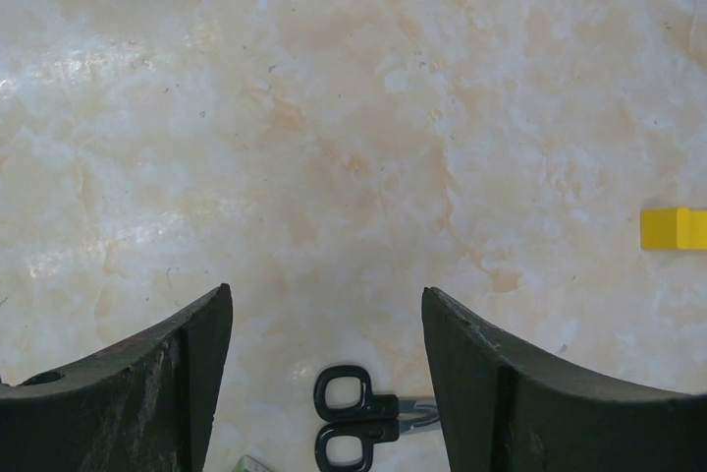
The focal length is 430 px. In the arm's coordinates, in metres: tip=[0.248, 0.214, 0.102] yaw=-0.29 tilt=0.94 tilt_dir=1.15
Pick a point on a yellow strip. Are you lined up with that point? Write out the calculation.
Yellow strip: at (677, 228)
Where the gripper would land, going straight down: (301, 284)
Offset right in the picture ≈ 0.218 m
Offset up in the picture ≈ 0.033 m
Picture right, in the arm's axes = (cos(yaw), sin(yaw)) = (cos(-0.29), sin(-0.29)) = (0.958, -0.286)
Picture up, in the arm's axes = (-sin(yaw), cos(yaw)) = (0.286, 0.958)
Move = offset right × picture right + offset up × picture up = 0.218 × (0.958, -0.286) + 0.033 × (0.286, 0.958) = (0.218, -0.031) m
Target = tip + move = (0.248, 0.214) + (0.218, -0.031) = (0.466, 0.183) m
Length of the move = √(0.218² + (-0.031)²) = 0.220 m
Lined up (within 0.02 m)? 0.220 ≥ 0.02, so no
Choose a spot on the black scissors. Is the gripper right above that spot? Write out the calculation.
Black scissors: at (370, 422)
Where the gripper would land, going straight down: (301, 284)
Offset right in the picture ≈ 0.039 m
Offset up in the picture ≈ -0.077 m
Picture right, in the arm's axes = (cos(yaw), sin(yaw)) = (cos(-0.29), sin(-0.29)) = (0.958, -0.286)
Picture up, in the arm's axes = (-sin(yaw), cos(yaw)) = (0.286, 0.958)
Move = offset right × picture right + offset up × picture up = 0.039 × (0.958, -0.286) + (-0.077) × (0.286, 0.958) = (0.015, -0.085) m
Target = tip + move = (0.248, 0.214) + (0.015, -0.085) = (0.263, 0.129) m
Length of the move = √(0.015² + (-0.085)²) = 0.086 m
Lined up (within 0.02 m)? 0.086 ≥ 0.02, so no
